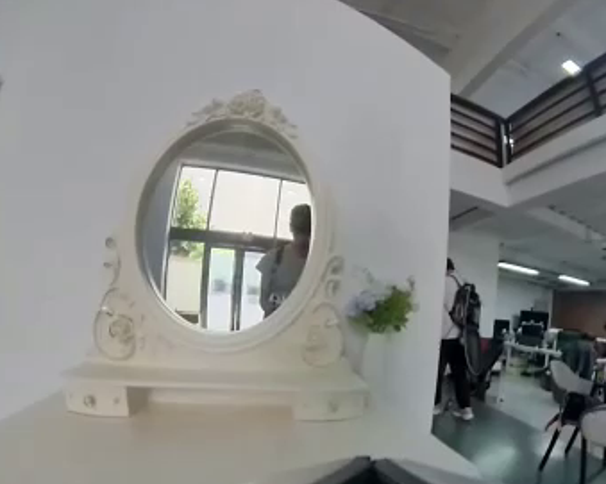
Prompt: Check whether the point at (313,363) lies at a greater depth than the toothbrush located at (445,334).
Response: The camera can't see the toothbrush from here.

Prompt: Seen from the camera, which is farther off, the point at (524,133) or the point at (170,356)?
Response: The point at (524,133) is the more distant one.

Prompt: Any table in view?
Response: Yes

